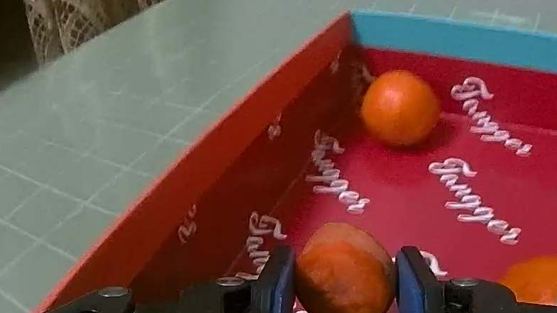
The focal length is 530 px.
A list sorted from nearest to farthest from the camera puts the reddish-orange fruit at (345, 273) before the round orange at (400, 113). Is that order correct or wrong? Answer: correct
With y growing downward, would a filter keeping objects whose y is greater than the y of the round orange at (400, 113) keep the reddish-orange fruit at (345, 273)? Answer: yes
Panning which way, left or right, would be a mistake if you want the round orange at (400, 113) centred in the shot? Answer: left
